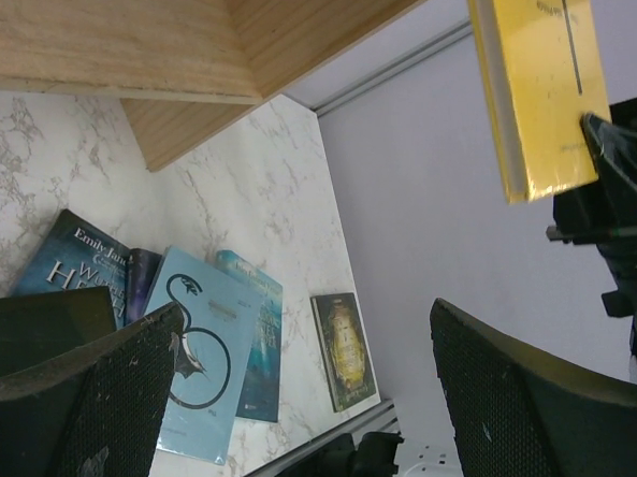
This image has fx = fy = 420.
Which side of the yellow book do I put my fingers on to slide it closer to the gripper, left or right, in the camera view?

right

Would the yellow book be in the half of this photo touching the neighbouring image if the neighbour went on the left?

no

